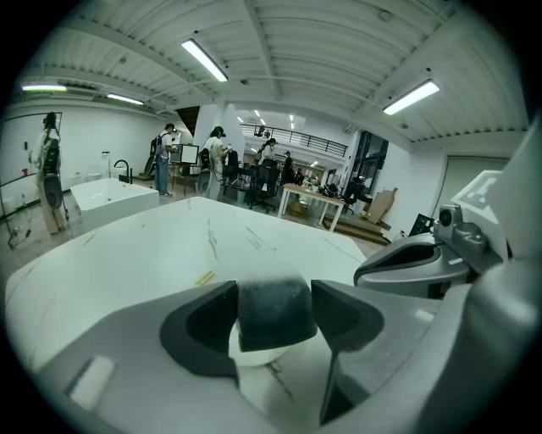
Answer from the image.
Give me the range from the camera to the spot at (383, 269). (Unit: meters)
0.094 m
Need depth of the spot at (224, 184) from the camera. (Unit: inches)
125.5 in
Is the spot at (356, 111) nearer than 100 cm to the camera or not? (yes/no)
no
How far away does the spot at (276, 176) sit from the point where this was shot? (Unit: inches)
104.8 in
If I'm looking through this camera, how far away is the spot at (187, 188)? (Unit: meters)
3.347 m
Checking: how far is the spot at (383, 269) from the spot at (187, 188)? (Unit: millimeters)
4281 mm
